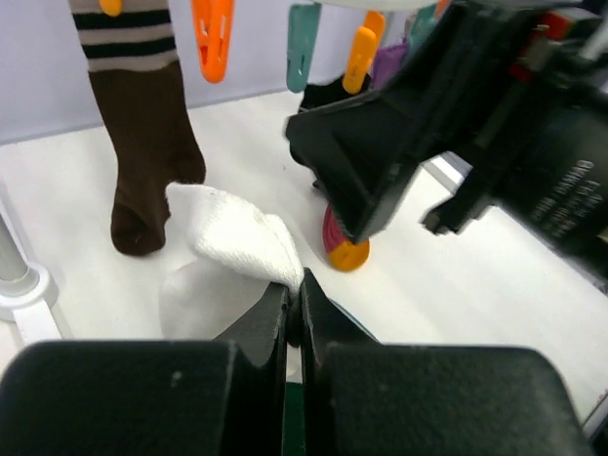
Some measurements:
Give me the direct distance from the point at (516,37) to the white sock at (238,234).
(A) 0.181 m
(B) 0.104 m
B
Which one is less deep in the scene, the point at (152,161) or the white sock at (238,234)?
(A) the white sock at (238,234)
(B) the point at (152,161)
A
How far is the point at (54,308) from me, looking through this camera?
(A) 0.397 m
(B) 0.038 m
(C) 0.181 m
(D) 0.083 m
A
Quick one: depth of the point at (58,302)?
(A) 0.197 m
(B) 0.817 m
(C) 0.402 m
C
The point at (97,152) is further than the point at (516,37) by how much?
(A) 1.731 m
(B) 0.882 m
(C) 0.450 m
C
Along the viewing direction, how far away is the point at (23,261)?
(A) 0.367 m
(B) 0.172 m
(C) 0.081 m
A
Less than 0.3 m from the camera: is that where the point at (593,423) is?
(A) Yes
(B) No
B
